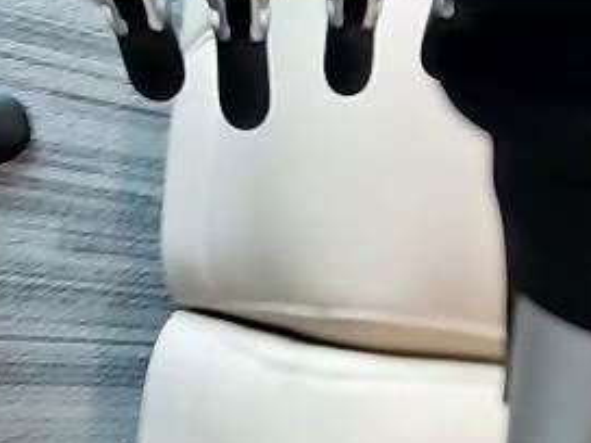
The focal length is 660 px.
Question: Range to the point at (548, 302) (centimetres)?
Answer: 7.1

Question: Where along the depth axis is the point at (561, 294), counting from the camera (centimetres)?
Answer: 6.9

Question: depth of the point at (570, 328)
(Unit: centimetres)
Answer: 6.9

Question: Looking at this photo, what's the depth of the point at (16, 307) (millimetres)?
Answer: 583

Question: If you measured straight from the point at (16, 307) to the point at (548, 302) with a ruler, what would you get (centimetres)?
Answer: 58.3

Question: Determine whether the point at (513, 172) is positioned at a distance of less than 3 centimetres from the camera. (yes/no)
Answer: no

